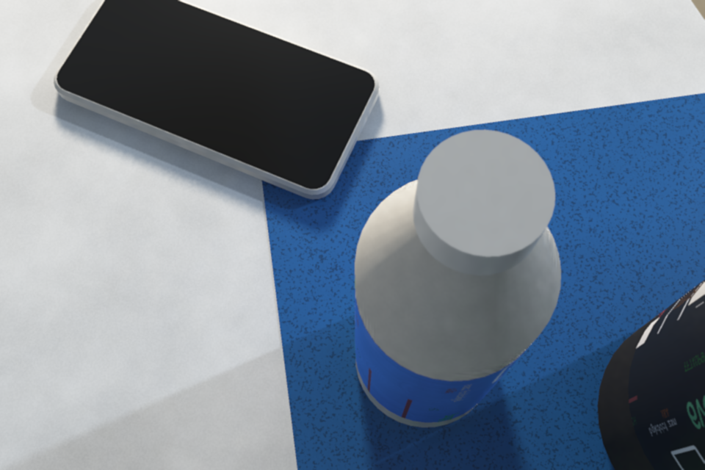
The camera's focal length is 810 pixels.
(1) Depth estimate for the spot at pixel <107, 384>, please. [centimetres]
Solution: 33.5 cm
(2) From where the camera sits, does the phone at <221, 90> lie nearer than the bottle at <454, 278>? (Y/N)
Solution: N
(3) Say the depth of the spot at pixel <175, 121>. [centimetres]
Solution: 36.8 cm
(4) The spot at pixel <73, 410> — depth? [centimetres]
Solution: 33.2 cm
(5) Find the depth of the spot at pixel <238, 103>. [centimetres]
Solution: 37.1 cm
(6) How far do you reckon the spot at pixel <175, 121> is from the bottle at <454, 278>? [centimetres]
Solution: 21.4 cm
